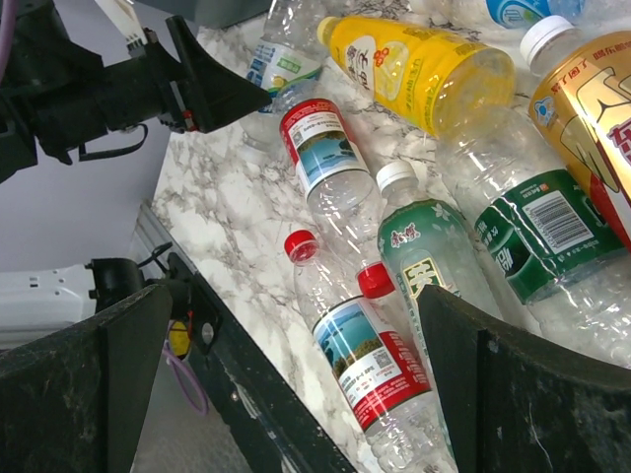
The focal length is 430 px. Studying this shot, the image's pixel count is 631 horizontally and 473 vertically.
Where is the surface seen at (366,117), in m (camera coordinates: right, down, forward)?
(0.050, -0.116, 0.420)

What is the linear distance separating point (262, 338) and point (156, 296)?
15.50 inches

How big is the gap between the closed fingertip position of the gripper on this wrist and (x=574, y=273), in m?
0.159

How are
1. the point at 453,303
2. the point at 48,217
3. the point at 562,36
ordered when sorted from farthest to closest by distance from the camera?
the point at 48,217 → the point at 562,36 → the point at 453,303

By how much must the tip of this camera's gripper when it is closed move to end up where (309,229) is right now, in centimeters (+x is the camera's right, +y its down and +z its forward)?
(0.1, -2.7, 31.9)

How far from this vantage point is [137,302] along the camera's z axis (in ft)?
0.401

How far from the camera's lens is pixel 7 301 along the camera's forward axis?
0.478m

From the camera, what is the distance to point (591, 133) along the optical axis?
0.214m

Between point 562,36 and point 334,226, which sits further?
point 334,226

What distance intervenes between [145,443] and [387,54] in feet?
2.466

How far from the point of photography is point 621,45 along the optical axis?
0.216 metres

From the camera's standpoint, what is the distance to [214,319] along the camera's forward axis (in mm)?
595

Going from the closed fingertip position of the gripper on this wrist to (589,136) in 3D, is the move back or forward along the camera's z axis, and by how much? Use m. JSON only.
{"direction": "forward", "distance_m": 0.066}

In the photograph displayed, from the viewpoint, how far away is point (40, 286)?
19.73 inches

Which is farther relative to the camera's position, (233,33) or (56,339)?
(233,33)

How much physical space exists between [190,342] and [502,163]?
1.734ft

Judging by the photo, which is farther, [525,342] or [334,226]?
[334,226]

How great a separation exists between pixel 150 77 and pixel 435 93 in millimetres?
251

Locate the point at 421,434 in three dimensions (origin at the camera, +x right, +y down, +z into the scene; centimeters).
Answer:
(7.8, 14.6, 31.3)

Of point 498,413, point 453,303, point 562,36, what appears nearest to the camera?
point 498,413

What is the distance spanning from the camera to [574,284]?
0.223 m

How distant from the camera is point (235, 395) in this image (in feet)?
1.781

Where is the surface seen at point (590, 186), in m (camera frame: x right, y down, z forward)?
(0.143, -0.026, 0.222)

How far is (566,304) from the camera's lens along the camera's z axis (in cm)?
22.9

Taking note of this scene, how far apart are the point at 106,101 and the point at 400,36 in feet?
0.828

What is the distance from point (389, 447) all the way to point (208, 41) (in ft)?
2.141

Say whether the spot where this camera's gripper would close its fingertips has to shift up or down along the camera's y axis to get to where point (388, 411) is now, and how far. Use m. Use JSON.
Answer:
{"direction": "down", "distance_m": 0.104}
